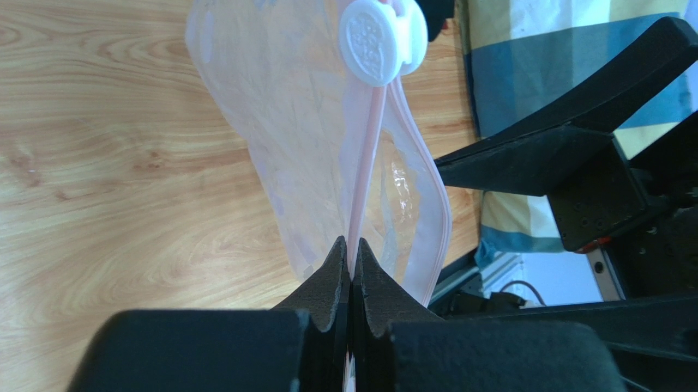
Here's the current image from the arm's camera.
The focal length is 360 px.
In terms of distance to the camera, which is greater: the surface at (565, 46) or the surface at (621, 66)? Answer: The surface at (565, 46).
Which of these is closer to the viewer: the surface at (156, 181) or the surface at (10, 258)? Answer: The surface at (10, 258).
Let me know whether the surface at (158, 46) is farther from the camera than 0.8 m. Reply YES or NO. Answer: NO.
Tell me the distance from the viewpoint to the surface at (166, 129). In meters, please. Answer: 0.337 m.
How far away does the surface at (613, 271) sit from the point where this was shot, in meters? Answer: 0.168 m.
